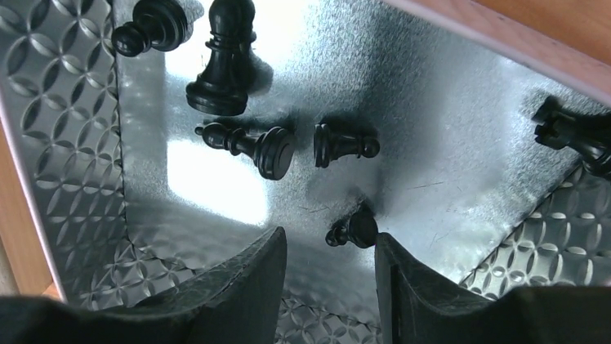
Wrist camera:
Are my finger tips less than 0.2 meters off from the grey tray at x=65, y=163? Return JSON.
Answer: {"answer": true}
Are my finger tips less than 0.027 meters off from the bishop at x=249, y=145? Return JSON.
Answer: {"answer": false}
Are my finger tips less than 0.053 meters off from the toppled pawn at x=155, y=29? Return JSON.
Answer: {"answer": false}
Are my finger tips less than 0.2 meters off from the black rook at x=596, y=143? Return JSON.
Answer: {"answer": true}
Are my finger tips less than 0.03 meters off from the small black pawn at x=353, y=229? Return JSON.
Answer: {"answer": true}
